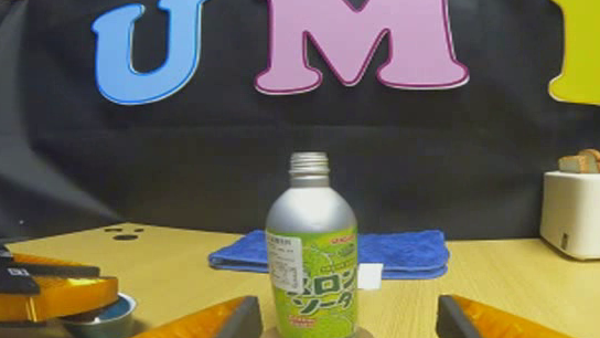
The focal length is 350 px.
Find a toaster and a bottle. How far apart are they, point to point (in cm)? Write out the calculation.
Toaster: at (593, 212), depth ≈ 39.8 cm
Bottle: at (312, 264), depth ≈ 23.4 cm
Gap across the image ≈ 36.5 cm
Depth gap = 39.8 - 23.4 = 16.4 cm
Straight-line distance = √(gap across the image² + depth gap²) = √(36.5² + 16.4²) = 40.0 cm
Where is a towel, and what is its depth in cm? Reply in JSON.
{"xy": [400, 253], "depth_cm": 49.8}
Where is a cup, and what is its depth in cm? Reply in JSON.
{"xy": [104, 321], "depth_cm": 20.9}
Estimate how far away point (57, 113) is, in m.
0.639
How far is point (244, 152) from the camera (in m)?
0.640
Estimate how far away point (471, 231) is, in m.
0.618
